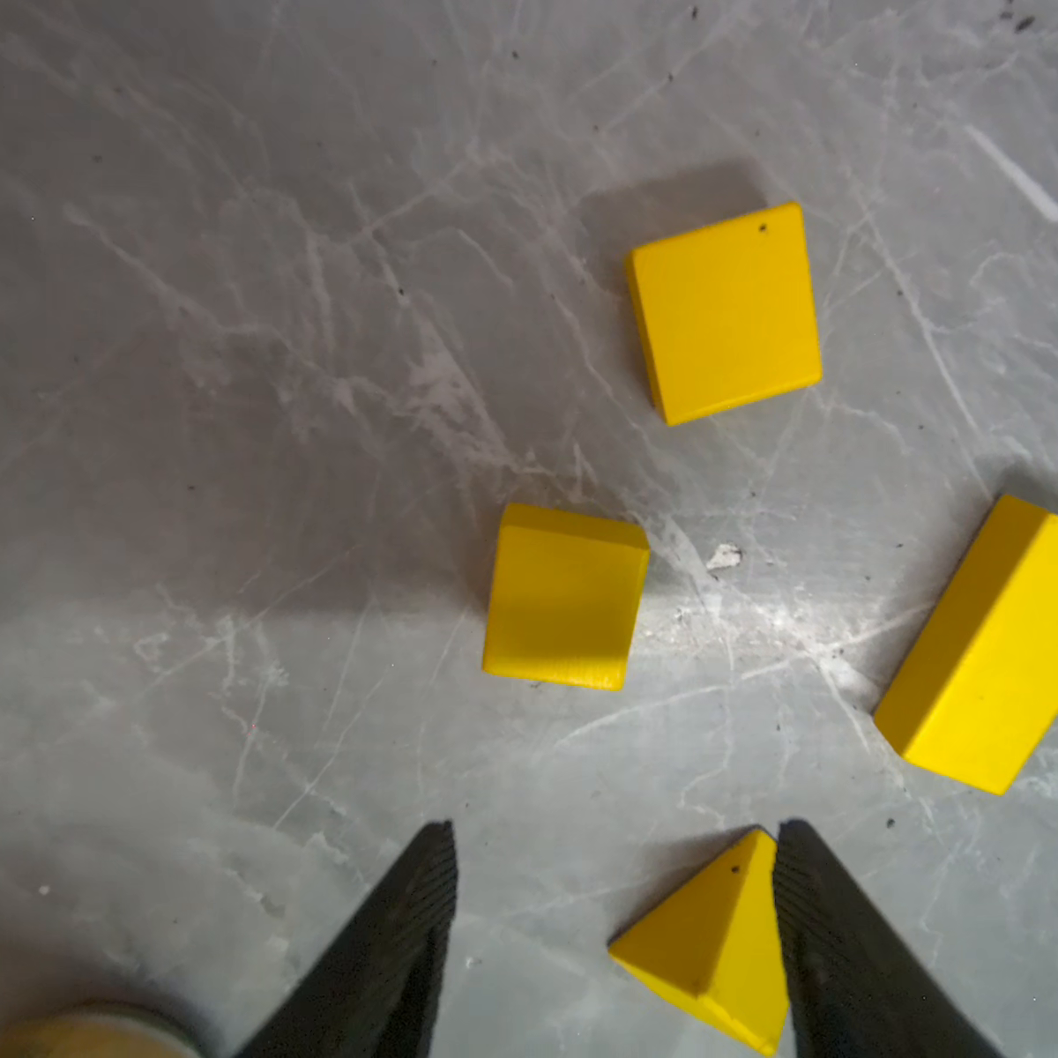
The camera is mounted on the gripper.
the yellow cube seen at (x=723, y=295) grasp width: 31 millimetres
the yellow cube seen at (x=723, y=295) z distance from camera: 104 millimetres
